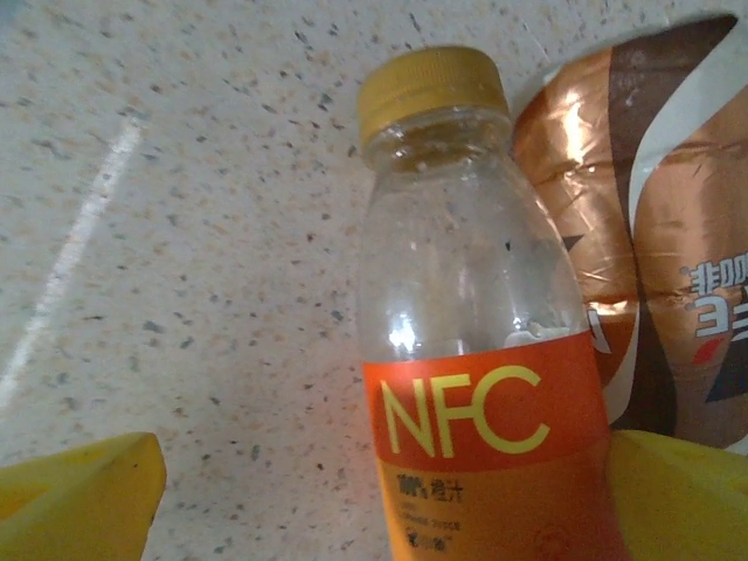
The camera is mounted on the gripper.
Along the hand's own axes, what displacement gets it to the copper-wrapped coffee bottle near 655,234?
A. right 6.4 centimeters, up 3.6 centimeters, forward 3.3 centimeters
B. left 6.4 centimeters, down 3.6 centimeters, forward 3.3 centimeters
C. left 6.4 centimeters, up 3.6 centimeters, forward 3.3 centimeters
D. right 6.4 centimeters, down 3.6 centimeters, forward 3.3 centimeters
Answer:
A
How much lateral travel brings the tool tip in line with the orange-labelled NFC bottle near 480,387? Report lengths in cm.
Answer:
Right 2.0 centimeters.
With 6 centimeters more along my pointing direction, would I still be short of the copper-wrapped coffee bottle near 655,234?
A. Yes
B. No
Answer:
B
